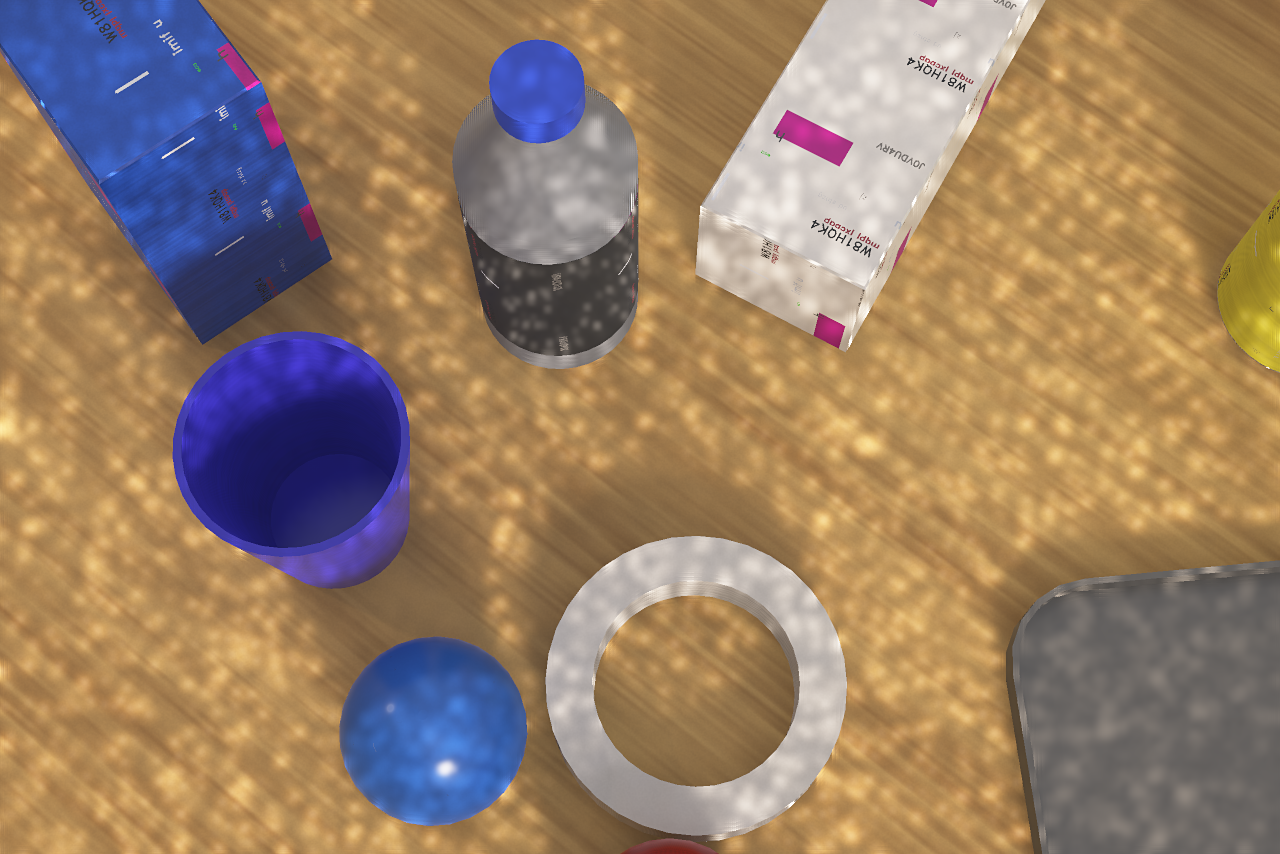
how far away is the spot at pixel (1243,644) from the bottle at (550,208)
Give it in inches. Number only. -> 12.4
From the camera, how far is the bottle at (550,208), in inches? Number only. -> 23.3
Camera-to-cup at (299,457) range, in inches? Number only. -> 27.3
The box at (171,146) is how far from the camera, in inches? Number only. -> 23.2
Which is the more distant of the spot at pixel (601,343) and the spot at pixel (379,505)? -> spot at pixel (601,343)
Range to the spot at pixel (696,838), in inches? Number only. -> 25.4
